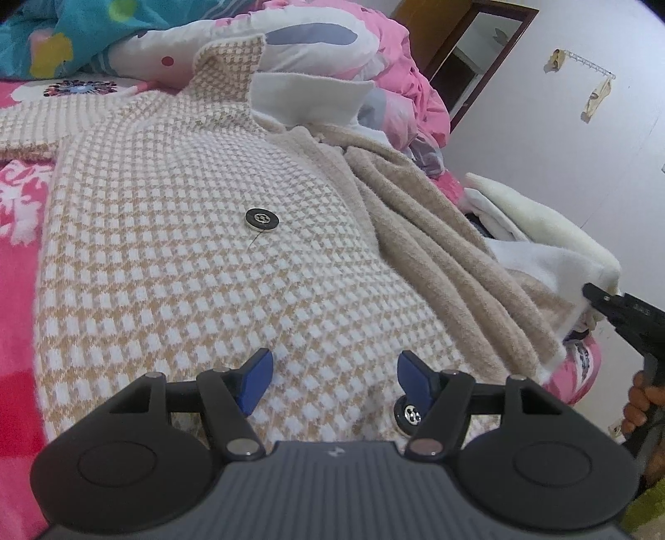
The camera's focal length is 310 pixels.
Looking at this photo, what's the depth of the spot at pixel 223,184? 24.8 cm
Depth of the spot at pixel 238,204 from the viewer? 24.3 cm
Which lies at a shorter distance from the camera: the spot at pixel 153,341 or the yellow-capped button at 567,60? I don't see the yellow-capped button anywhere in the frame.
